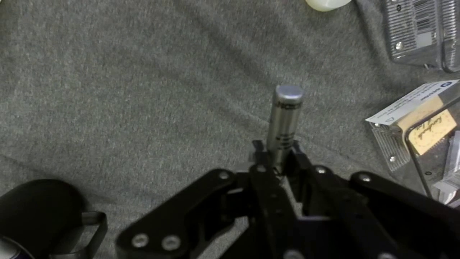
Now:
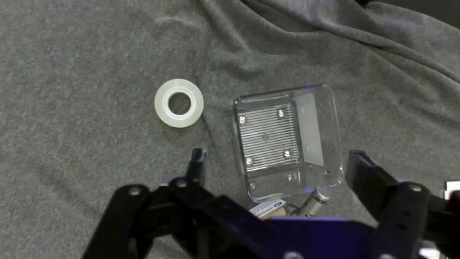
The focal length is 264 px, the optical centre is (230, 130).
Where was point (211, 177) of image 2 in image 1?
[358, 67]
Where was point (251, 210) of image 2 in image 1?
[403, 97]
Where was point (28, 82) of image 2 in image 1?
out of view
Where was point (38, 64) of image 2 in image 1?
out of view
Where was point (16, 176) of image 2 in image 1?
[171, 79]
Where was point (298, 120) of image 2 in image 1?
out of view
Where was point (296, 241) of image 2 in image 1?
on the gripper
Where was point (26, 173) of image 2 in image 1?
[179, 75]
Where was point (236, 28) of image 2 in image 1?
out of view
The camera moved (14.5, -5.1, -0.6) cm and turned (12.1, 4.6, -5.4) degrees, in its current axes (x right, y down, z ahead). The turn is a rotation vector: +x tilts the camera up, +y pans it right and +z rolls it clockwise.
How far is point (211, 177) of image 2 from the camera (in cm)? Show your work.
Match in image 1: (358, 67)
Lens distortion: small
With the camera's turn undone = (358, 67) rotated by (-12.1, -4.6, 5.4) degrees = (333, 136)
Parallax in x = 333 − 211 = 122 px
Pixels from centre = 333 − 230 = 103 px
Depth = (focal length × move right − pixels from centre × move ahead) / parallax = (264 × 14.5 − 103 × (-0.6)) / 122 = (3828 − (-61.8)) / 122 = 3889.8 / 122 = 31.9 cm
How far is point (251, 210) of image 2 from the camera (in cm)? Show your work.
Match in image 1: (403, 97)
Lens distortion: small
With the camera's turn undone = (403, 97) rotated by (-12.1, -4.6, 5.4) degrees = (374, 168)
Parallax in x = 374 − 251 = 123 px
Pixels from centre = 374 − 230 = 144 px
Depth = (focal length × move right − pixels from centre × move ahead) / parallax = (264 × 14.5 − 144 × (-0.6)) / 123 = (3828 − (-86.4)) / 123 = 3914.4 / 123 = 31.8 cm
